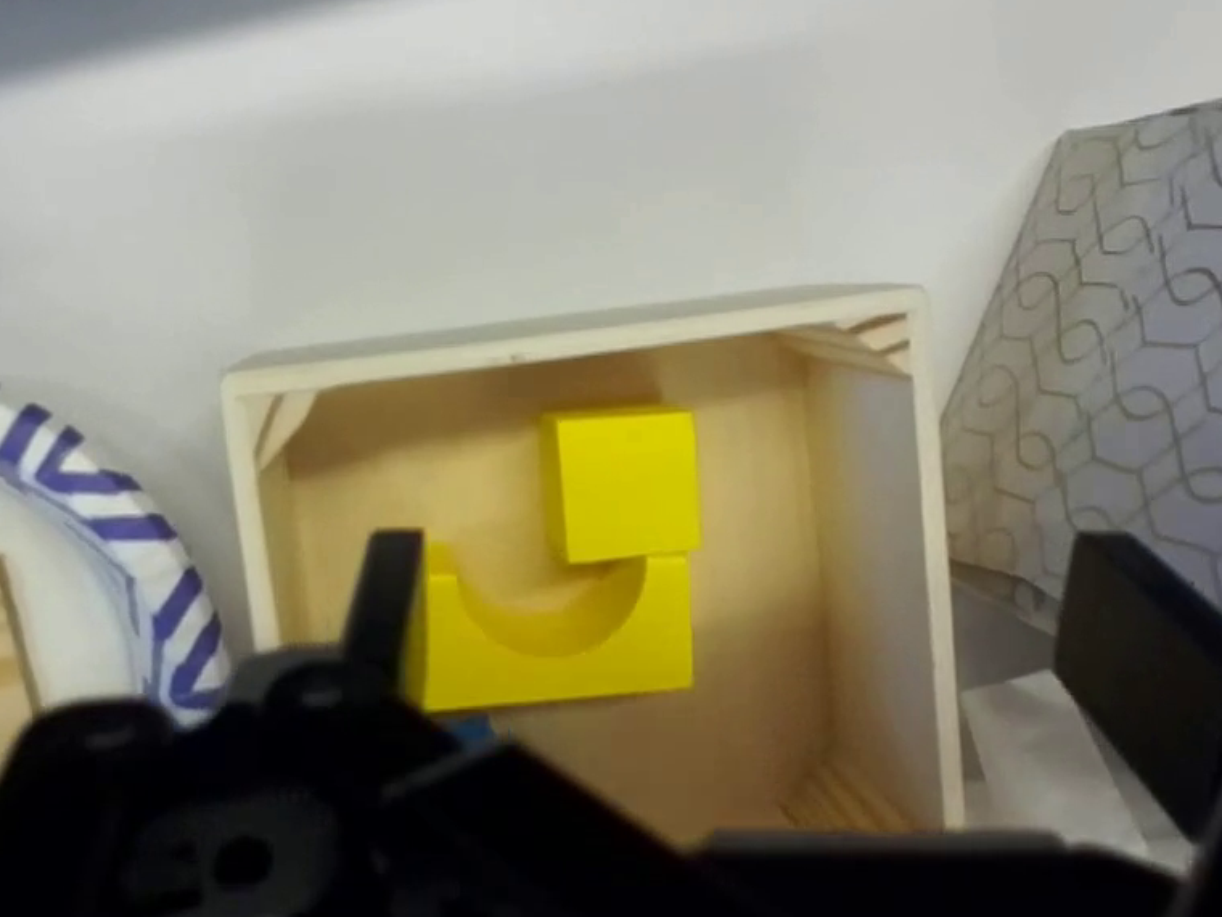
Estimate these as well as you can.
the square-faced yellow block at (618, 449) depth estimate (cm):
24.1
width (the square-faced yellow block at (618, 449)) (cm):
3.1
